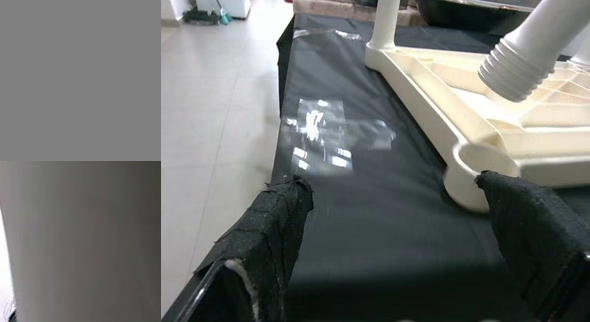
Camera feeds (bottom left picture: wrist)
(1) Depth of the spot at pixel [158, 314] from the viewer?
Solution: roughly 4.8 cm
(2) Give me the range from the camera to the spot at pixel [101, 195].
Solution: roughly 4.5 cm
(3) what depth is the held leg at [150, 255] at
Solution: roughly 4.5 cm
